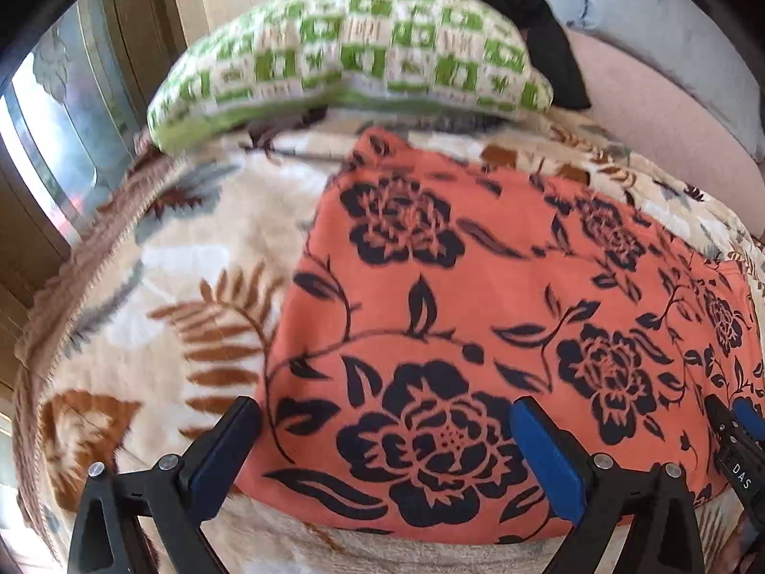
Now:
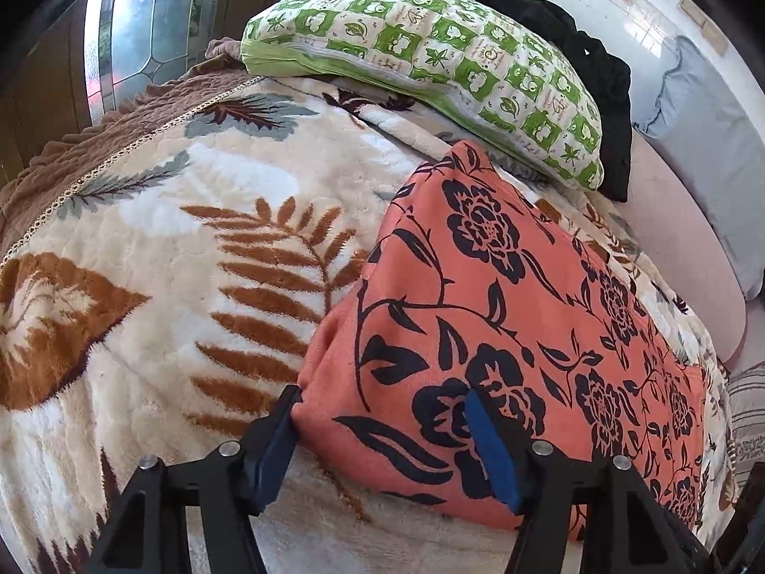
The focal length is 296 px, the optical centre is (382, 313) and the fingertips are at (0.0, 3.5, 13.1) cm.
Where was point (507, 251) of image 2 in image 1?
[435, 233]
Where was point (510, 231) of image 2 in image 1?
[437, 207]
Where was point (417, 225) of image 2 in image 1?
[314, 259]
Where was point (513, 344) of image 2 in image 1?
[448, 347]
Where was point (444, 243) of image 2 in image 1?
[347, 264]
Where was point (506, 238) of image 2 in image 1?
[433, 218]
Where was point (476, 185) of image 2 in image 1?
[386, 176]
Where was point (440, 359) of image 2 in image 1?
[351, 398]
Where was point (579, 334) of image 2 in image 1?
[558, 288]
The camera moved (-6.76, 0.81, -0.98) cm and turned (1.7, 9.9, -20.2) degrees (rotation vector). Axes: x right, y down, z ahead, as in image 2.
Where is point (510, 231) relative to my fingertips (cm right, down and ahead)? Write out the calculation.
Same point in image 1: (437, 207)
Lens distortion: too large to triangulate
Depth ~ 19.2 cm
Right of the camera ~ 9.1 cm
Down from the camera ~ -5.9 cm
Offset = (right, down, depth) - fingertips = (9.1, -5.9, 19.2) - (0.0, 3.5, 13.1) = (9.1, -9.4, 6.1) cm
Would the fingertips close on that exact spot? no
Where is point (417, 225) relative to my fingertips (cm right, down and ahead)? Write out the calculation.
Same point in image 1: (314, 259)
Lens distortion: small
With the camera's turn undone = (314, 259) rotated by (-1.7, -9.9, 20.2) degrees = (282, 235)
Disparity in x = 282 - 417 = -135 px
Pixels from centre = 282 - 382 = -100 px
Depth = (focal length * move right - pixels from centre * move ahead) / disparity = (296 * (-6.76) - (-100) * (-0.98)) / (-135) = (-2000.96 - 98) / (-135) = -2098.96 / (-135) = 15.5 cm
Right of the camera ~ 1.9 cm
Down from the camera ~ -4.8 cm
Offset = (right, down, depth) - fingertips = (1.9, -4.8, 15.5) - (0.0, 3.5, 13.1) = (1.9, -8.3, 2.4) cm
Would the fingertips close on that exact spot? no
